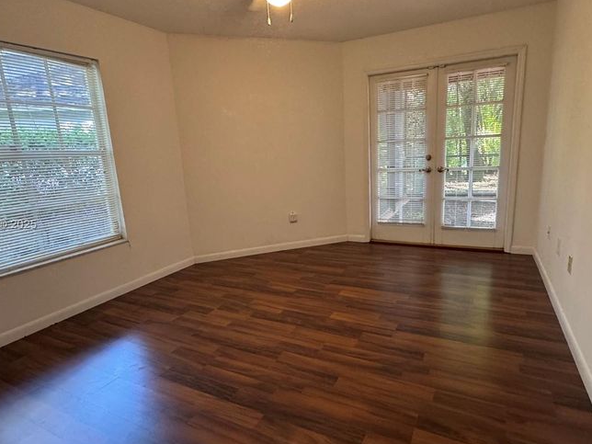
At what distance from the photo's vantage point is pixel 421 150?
406 cm

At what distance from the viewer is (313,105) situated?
13.9 feet

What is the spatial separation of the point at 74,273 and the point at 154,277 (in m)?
0.81

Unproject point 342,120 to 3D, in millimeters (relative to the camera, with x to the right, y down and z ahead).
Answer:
(601, -1300, 4376)

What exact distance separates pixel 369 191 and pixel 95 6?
339 centimetres

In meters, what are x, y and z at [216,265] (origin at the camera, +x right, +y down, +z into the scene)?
(-0.94, 0.52, 4.02)

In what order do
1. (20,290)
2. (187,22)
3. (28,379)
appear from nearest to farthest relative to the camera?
(28,379)
(20,290)
(187,22)

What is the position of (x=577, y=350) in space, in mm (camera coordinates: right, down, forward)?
(1593, 729, 1880)

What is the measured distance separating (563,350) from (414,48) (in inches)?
130

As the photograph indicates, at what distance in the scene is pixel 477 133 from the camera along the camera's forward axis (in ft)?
12.3

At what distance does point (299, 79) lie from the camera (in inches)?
162

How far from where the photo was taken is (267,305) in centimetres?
286

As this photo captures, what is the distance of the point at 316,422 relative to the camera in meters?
1.59

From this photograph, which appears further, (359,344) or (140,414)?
(359,344)

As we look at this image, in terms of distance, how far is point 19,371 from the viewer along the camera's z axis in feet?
7.08

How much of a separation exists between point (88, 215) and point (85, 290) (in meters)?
0.66

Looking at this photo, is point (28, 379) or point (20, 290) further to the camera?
point (20, 290)

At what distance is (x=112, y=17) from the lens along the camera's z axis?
309 cm

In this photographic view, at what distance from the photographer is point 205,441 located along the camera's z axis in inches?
60.4

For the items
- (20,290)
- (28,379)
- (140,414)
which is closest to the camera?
(140,414)

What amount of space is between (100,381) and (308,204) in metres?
3.01

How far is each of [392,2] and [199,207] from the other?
287 centimetres

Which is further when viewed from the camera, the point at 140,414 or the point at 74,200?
the point at 74,200
